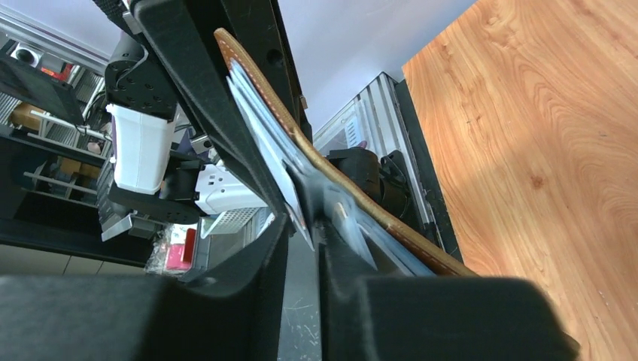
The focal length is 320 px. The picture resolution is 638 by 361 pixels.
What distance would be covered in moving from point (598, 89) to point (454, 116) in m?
0.17

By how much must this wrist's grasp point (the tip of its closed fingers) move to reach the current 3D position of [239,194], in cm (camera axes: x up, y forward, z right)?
(-0.2, 29.4, -9.9)

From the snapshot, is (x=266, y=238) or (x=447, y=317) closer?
(x=447, y=317)

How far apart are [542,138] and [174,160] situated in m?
0.48

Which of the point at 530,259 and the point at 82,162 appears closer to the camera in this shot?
the point at 530,259

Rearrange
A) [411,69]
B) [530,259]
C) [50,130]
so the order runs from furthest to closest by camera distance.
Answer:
1. [50,130]
2. [411,69]
3. [530,259]

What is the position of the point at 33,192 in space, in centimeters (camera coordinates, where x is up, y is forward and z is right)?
(-15.7, 373.0, -329.0)

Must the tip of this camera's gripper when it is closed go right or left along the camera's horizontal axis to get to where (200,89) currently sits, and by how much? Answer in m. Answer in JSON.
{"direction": "left", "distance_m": 0.048}

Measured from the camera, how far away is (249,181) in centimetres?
19.3

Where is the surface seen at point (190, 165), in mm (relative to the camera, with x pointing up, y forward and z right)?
(20, 469, -182)

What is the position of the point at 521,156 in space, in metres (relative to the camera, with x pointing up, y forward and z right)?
(0.027, 0.396, 0.254)

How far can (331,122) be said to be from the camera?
2.526 feet

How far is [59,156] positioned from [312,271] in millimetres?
4476

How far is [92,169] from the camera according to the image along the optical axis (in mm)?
4079

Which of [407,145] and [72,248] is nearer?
[407,145]

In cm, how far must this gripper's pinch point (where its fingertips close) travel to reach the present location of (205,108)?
7.0

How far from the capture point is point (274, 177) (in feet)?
0.46

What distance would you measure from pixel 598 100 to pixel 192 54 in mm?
418

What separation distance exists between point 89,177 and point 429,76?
4.68m

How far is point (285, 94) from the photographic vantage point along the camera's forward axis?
0.16 m

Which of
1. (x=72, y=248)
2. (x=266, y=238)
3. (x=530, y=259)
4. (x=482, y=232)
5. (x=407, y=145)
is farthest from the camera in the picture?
(x=72, y=248)

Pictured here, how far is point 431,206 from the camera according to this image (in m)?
0.49

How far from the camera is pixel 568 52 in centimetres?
39.3

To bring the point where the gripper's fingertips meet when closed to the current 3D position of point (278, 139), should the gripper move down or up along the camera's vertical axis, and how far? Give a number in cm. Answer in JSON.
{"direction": "up", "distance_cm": 3.3}

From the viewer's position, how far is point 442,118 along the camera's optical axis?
51.8 cm

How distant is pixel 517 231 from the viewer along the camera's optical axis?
37.2 cm

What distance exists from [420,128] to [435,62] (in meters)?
0.12
